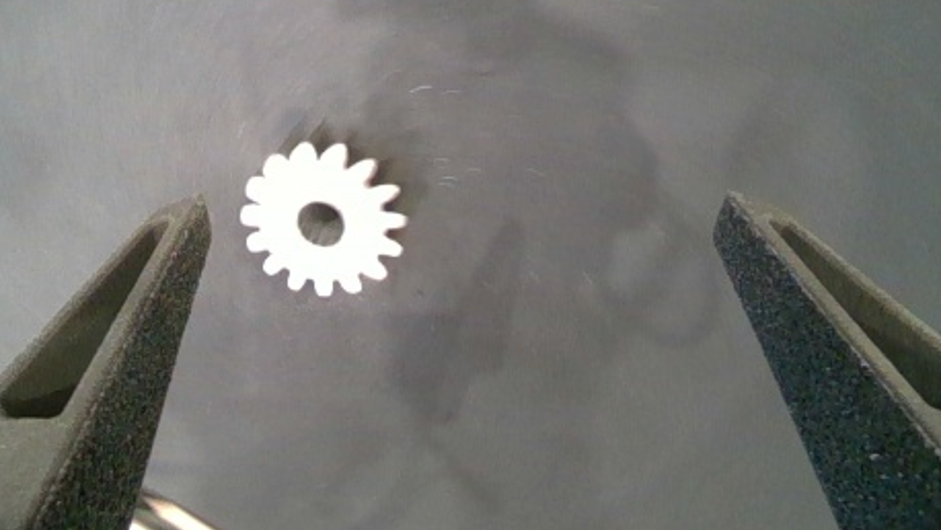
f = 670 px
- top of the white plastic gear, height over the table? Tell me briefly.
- Its top is 1.2 inches up.
